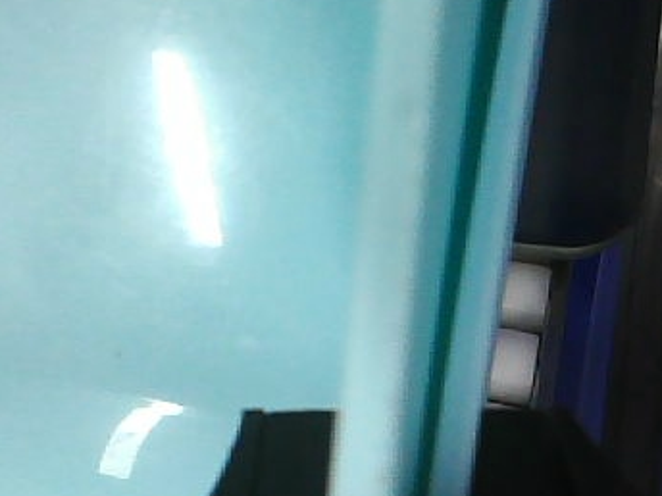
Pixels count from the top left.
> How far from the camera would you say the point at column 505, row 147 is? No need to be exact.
Around 9 centimetres.
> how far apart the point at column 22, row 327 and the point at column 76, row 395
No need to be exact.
Around 2 centimetres.
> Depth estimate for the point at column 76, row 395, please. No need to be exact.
Around 21 centimetres.
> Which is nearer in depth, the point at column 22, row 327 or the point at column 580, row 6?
The point at column 22, row 327.
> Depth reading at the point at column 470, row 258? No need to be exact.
Around 9 centimetres.
